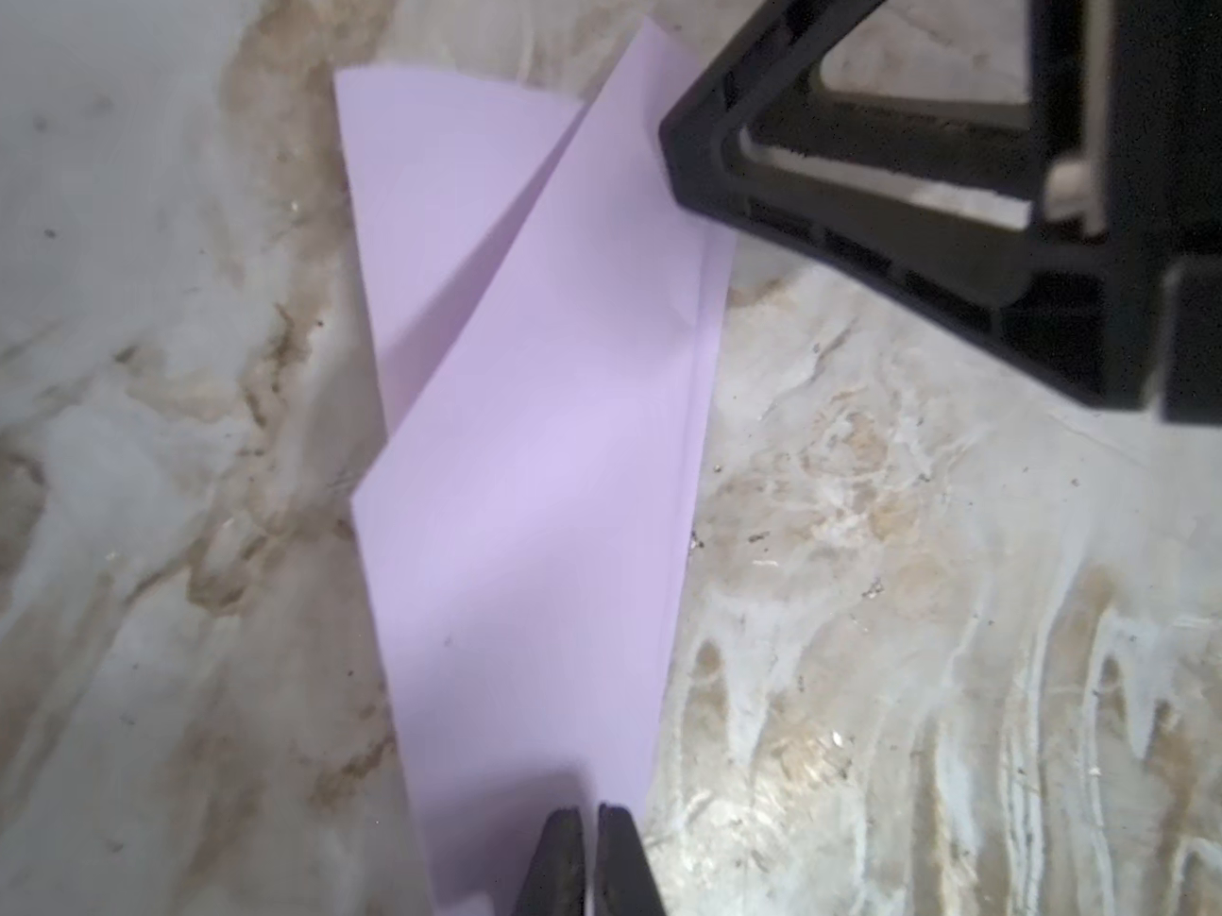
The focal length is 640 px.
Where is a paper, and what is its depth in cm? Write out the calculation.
Pixel: (543, 481)
Endpoints: (353, 522), (693, 509)
Span in pixels = sqrt((693 - 353)^2 + (522 - 509)^2) = 340 px
True span ≈ 6.0 cm
Distance = focal length * true span / span in pixels = 640 * 6.0 / 340 = 11.3 cm
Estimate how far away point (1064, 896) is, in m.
0.13
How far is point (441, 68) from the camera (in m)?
0.12
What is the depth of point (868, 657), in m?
0.13
